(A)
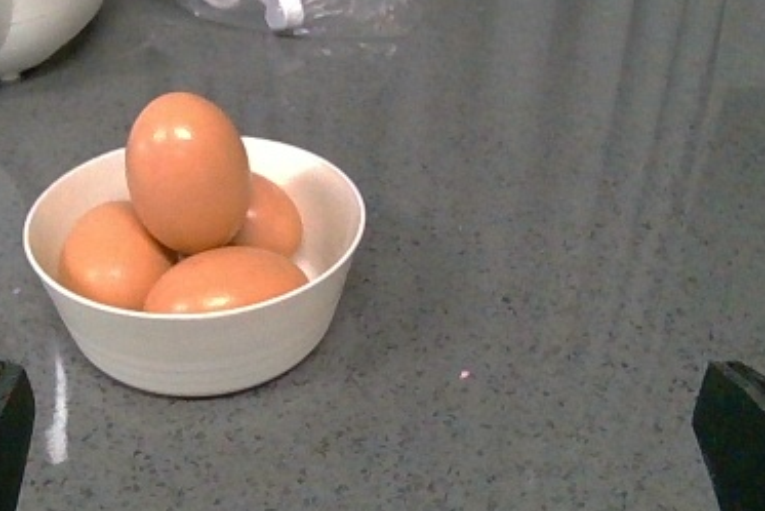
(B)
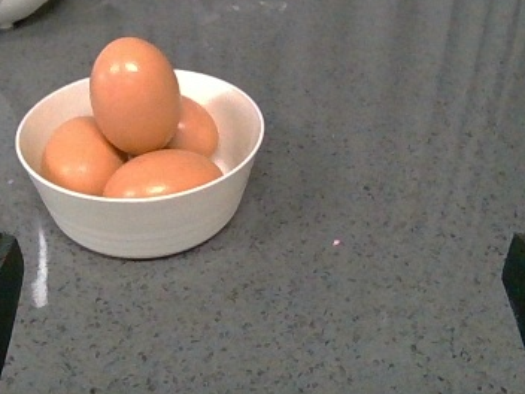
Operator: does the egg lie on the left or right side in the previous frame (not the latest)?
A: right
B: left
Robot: B
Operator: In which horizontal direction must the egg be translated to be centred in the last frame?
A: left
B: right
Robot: B
